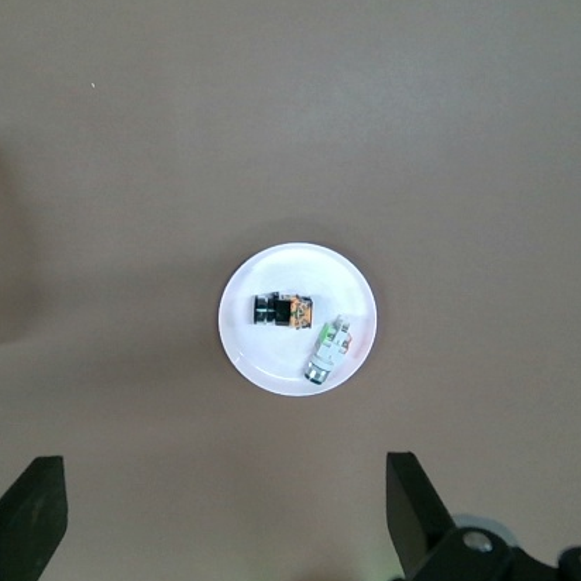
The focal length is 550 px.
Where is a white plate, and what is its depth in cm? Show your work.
Position in the image: (268, 354)
Endpoints: (219, 319), (375, 319)
Apparent size = 375 - 219 = 156 px
Physical size ≈ 18.4 cm
Depth = focal length * physical size / apparent size = 550 * 18.4 / 156 = 64.9 cm
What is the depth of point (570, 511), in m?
0.687
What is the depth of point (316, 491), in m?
0.694
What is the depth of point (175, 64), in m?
0.608
